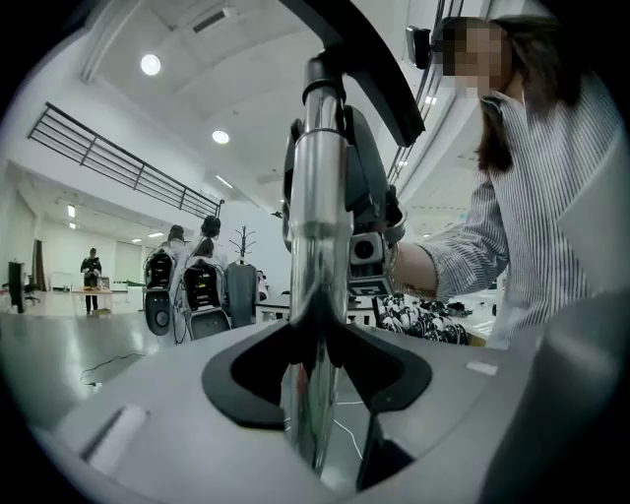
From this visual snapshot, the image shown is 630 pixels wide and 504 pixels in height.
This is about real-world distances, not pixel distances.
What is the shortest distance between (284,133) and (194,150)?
333.9 cm

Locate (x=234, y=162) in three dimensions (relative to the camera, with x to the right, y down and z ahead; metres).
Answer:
(-3.289, -3.554, 5.072)

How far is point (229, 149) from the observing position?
437.0 cm

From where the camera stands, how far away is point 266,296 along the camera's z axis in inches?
152.80

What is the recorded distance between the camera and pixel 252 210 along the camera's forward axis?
483.9cm

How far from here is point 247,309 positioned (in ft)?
5.988

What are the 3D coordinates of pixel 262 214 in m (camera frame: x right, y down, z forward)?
(-1.805, -1.226, 4.761)

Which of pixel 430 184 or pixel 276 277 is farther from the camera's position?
pixel 276 277

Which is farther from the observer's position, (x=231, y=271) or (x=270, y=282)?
(x=270, y=282)

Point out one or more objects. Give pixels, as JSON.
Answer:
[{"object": "chrome wand", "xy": [320, 245]}, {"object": "nozzle", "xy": [369, 63]}]

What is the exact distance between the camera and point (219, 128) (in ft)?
11.377

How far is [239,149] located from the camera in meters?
4.499

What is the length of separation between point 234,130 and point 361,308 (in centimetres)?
594.4

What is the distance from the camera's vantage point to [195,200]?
13.874 feet

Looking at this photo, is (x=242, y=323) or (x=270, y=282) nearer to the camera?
(x=242, y=323)

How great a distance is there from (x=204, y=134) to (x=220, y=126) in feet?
2.097

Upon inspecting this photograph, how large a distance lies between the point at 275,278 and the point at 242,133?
492.1 cm

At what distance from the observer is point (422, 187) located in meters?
2.217
